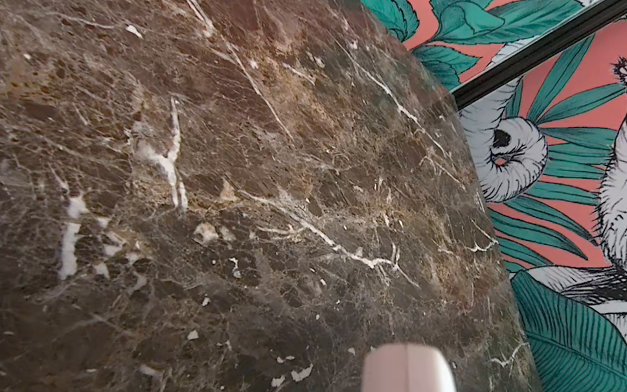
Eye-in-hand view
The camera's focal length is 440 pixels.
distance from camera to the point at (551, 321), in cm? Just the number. 71.3
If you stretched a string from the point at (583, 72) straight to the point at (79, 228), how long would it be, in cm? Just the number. 86.0
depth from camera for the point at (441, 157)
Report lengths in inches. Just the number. 26.3
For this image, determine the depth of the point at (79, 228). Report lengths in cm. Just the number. 22.5
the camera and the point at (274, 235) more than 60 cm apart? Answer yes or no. no
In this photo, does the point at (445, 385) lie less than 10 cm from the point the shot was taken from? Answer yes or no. yes
